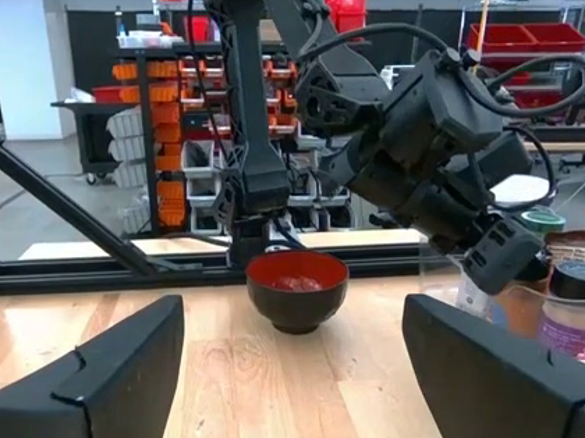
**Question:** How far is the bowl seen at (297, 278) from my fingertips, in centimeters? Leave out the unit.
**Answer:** 44

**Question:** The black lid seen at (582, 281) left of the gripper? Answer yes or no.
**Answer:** no

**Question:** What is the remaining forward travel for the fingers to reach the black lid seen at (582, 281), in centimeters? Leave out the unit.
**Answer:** 22

